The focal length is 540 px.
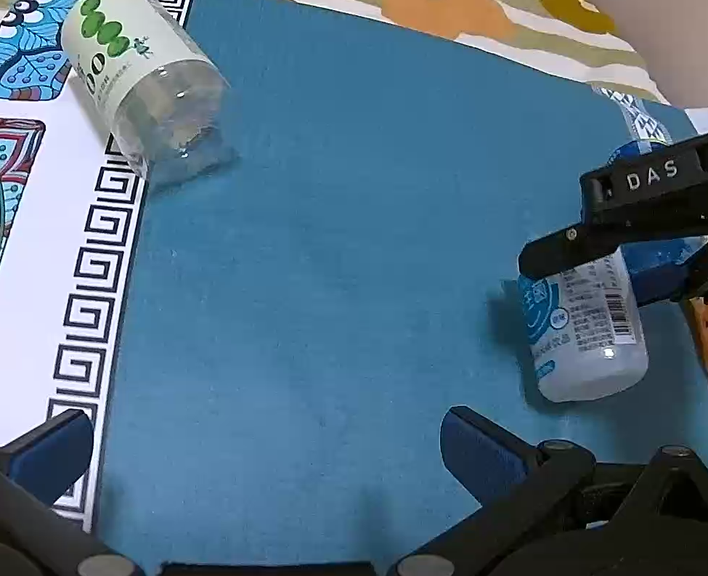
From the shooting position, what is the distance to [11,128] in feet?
0.809

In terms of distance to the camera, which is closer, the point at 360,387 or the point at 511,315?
the point at 360,387

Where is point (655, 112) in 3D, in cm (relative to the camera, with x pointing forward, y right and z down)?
(49.8, 33.2, -18.4)

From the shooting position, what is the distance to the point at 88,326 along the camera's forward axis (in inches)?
8.57

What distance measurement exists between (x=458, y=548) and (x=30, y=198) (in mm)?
254

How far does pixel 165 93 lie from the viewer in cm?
22.9

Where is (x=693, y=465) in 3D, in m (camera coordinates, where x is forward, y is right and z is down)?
(0.089, 0.070, 0.034)

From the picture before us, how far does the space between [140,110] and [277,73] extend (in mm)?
124

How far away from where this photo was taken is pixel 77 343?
213 mm

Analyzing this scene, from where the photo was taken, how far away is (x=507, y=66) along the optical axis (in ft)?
1.384

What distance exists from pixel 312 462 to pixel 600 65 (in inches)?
34.19

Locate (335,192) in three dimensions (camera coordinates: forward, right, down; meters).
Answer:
(0.296, -0.010, -0.053)

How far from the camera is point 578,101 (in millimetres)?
434

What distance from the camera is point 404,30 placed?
39.8 cm

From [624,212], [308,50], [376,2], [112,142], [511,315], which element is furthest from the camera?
[376,2]

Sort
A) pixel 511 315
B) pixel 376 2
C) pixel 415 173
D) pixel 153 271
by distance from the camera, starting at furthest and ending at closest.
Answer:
pixel 376 2
pixel 415 173
pixel 511 315
pixel 153 271

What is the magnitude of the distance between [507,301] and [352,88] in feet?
0.552

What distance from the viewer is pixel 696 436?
1.006 ft

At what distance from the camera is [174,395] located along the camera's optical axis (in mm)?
219

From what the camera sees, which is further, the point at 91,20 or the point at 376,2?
the point at 376,2

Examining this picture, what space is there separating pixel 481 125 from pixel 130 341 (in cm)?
27.5

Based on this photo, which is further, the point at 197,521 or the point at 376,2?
the point at 376,2

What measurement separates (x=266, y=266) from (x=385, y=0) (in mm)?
645
